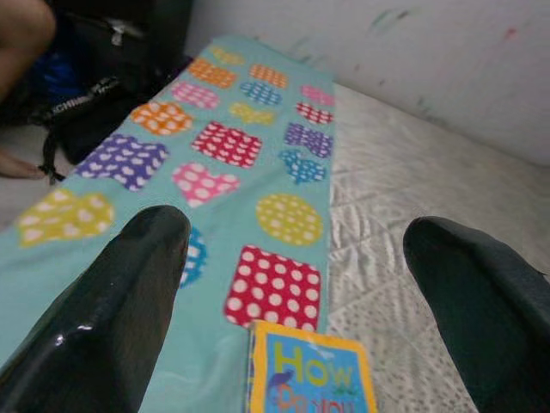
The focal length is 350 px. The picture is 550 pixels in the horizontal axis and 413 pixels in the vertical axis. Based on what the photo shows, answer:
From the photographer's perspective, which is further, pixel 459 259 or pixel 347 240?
pixel 347 240

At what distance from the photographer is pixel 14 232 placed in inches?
17.80

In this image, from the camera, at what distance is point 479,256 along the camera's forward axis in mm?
74

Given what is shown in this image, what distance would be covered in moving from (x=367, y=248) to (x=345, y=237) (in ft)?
0.16

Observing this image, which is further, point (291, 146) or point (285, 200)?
point (291, 146)

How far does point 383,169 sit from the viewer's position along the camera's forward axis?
38.75 inches

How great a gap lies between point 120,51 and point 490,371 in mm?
1295

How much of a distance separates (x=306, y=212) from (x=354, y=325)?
0.24m

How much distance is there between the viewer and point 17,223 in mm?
467

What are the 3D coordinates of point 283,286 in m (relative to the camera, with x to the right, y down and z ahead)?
(0.009, 0.125, 0.538)

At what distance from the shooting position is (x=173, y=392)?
356 mm

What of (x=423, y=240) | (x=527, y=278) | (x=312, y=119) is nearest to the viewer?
(x=527, y=278)

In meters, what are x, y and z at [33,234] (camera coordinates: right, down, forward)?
(-0.318, 0.037, 0.456)

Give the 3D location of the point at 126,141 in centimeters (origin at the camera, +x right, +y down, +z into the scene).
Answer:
(-28.5, -12.2, 66.2)

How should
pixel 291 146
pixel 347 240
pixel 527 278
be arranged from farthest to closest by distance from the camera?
pixel 291 146 > pixel 347 240 > pixel 527 278

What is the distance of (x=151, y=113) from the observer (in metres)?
0.76

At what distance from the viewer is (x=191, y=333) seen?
43.1 cm

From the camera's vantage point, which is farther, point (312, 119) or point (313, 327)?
point (312, 119)

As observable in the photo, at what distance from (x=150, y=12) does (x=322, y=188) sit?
29.96 inches

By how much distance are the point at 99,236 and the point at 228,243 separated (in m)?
0.19

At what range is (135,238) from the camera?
78 mm

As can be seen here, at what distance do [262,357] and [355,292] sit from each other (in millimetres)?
221

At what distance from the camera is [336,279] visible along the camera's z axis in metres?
0.60
